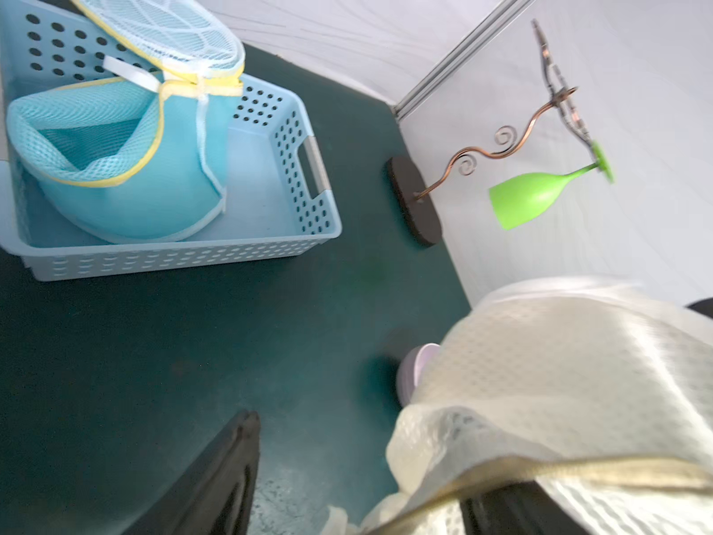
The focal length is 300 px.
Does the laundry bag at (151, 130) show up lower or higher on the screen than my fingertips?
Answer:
higher
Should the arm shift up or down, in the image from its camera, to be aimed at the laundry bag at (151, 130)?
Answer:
up
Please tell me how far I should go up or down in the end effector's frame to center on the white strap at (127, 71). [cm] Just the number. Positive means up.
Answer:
10.6
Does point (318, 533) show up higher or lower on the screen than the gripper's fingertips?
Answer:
lower
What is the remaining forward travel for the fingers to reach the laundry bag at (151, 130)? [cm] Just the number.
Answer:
21.2
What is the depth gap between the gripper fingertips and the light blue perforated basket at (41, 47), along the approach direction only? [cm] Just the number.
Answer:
25.4
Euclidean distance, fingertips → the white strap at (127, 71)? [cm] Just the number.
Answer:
32.2
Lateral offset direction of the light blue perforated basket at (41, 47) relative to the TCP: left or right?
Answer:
left
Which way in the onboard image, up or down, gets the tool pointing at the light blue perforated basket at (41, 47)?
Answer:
up
